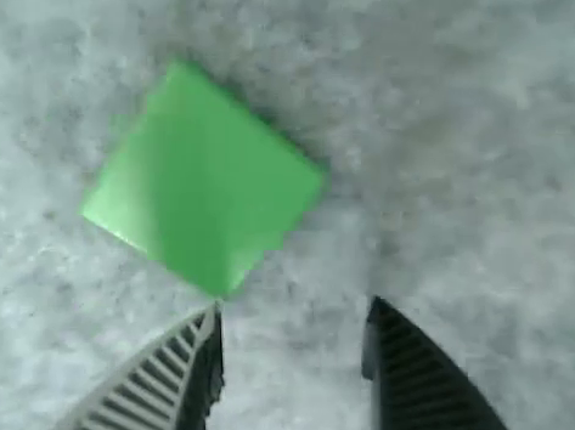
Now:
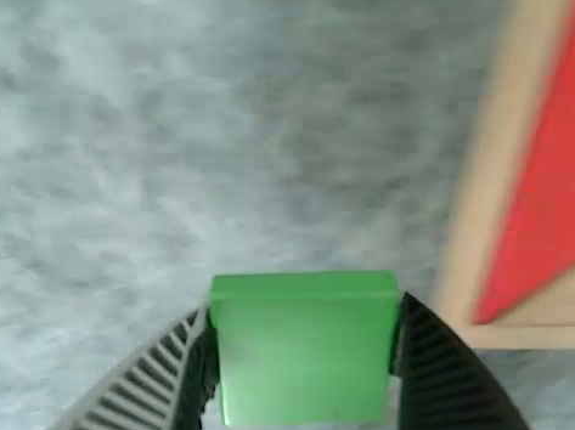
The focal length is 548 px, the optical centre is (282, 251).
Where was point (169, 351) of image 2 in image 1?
on the gripper
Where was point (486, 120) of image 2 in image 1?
out of view
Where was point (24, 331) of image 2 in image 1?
out of view
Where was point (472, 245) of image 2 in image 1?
out of view
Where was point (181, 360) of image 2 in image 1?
on the gripper
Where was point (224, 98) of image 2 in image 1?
[568, 368]
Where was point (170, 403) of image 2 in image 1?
on the gripper
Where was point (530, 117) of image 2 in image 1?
out of view
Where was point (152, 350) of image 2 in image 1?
on the gripper
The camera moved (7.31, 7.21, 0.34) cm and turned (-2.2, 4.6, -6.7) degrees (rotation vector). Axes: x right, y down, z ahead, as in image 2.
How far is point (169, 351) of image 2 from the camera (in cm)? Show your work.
In image 1: it moves with the camera, so can't triangulate
Estimated depth ≈ 10.6 cm
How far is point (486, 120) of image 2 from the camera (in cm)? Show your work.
In image 1: out of view, so can't triangulate
Estimated depth ≈ 14.5 cm
